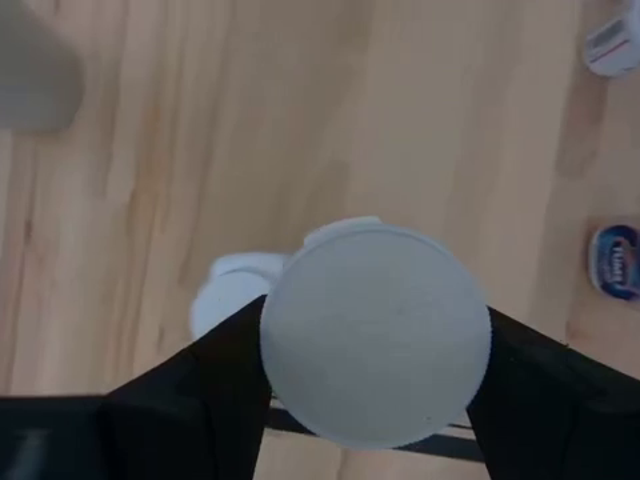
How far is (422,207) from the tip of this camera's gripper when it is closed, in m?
0.298

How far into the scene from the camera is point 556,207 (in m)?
0.389

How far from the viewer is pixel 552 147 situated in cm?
38.8

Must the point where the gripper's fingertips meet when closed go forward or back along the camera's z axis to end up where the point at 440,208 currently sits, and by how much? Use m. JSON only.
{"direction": "forward", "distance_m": 0.282}

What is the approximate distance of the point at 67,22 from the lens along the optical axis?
1.296 ft

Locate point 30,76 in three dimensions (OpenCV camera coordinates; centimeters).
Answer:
(-21.3, -12.0, 31.9)

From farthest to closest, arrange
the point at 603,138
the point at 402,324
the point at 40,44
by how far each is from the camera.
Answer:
1. the point at 603,138
2. the point at 40,44
3. the point at 402,324

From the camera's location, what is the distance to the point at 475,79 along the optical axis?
0.387 meters

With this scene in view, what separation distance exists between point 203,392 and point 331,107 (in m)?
0.360

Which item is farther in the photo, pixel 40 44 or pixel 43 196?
pixel 43 196

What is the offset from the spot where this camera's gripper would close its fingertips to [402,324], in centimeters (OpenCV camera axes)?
(0.3, -0.4, -3.0)

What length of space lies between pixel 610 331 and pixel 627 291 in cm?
7.1

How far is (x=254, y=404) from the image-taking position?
0.081 m

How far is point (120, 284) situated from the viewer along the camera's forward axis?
0.400 m

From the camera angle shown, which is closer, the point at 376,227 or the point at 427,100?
the point at 376,227

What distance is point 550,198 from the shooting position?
0.389m

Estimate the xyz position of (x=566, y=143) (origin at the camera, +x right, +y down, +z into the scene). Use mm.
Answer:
(224, -88, 388)

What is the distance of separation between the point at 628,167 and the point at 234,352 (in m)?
0.441

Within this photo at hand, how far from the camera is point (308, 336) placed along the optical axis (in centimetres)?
8.0

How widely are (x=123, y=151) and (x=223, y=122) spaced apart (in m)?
0.096

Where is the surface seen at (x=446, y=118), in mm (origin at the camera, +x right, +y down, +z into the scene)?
(114, -110, 389)

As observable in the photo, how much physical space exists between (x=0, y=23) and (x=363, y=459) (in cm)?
43.9

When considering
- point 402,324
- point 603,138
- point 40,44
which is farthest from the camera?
point 603,138

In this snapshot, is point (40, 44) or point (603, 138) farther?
point (603, 138)

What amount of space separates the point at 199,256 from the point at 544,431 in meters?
0.363

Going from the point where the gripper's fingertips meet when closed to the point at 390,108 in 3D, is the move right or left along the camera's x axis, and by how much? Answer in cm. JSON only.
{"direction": "right", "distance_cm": 5.1}

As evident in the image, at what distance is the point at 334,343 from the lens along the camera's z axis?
0.262ft
